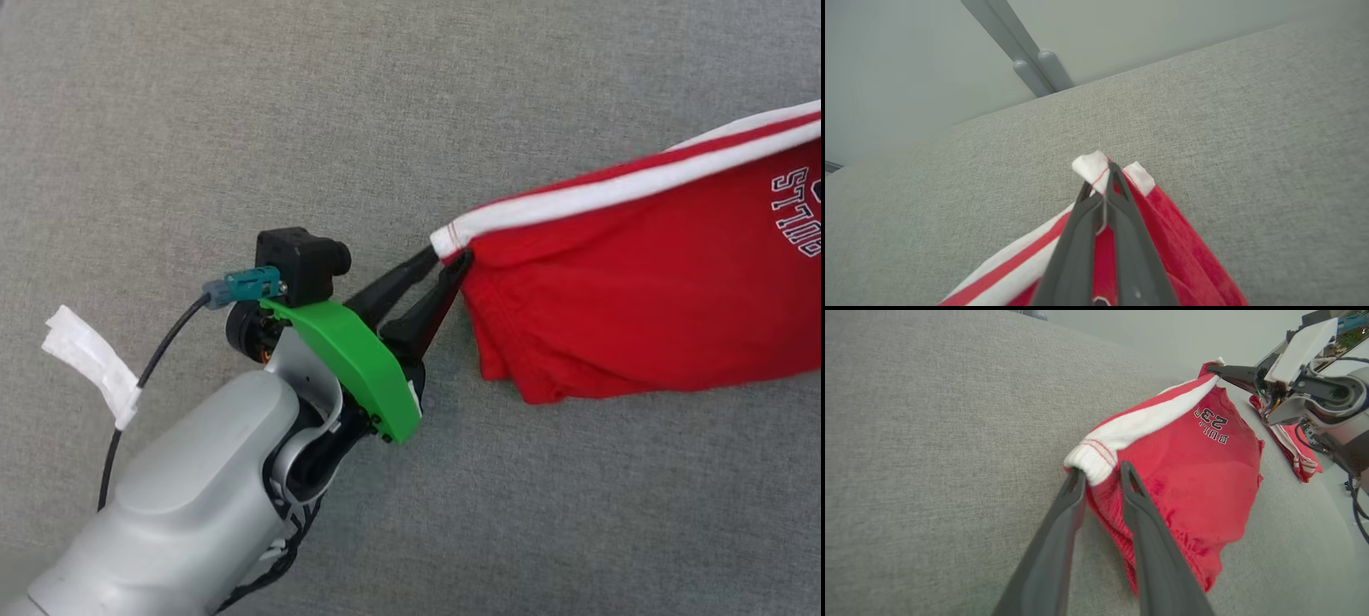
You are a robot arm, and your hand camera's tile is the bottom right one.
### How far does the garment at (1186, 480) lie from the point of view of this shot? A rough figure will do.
Roughly 20 centimeters from the viewpoint.

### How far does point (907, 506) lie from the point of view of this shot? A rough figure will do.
Roughly 10 centimeters from the viewpoint.

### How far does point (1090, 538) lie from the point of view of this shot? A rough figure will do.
Roughly 14 centimeters from the viewpoint.

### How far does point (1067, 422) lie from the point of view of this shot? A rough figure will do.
Roughly 18 centimeters from the viewpoint.

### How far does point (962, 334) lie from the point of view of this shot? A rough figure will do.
Roughly 18 centimeters from the viewpoint.

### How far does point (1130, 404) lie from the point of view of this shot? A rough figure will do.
Roughly 23 centimeters from the viewpoint.

